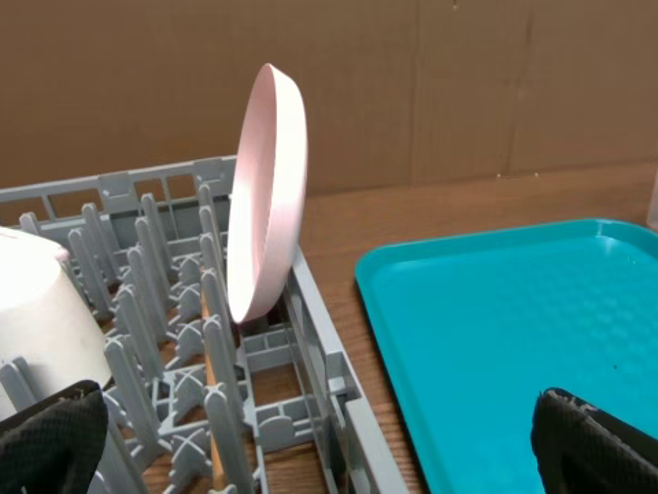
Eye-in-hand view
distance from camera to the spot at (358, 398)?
7.3 inches.
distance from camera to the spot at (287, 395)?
12.3 inches.
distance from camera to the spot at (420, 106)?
22.8 inches.
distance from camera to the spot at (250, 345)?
13.1 inches.
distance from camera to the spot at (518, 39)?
21.7 inches.
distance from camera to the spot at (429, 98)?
22.7 inches.
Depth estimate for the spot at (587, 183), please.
23.5 inches.
